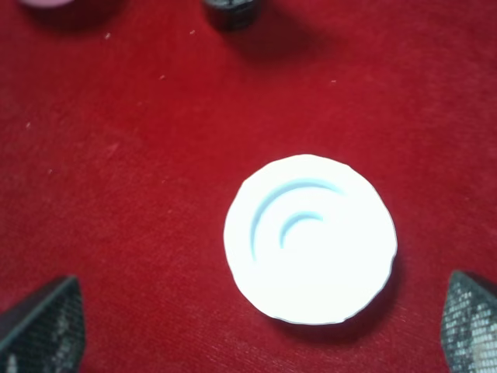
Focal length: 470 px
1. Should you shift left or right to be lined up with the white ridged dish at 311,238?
right
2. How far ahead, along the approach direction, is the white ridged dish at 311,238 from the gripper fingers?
16.6 centimeters
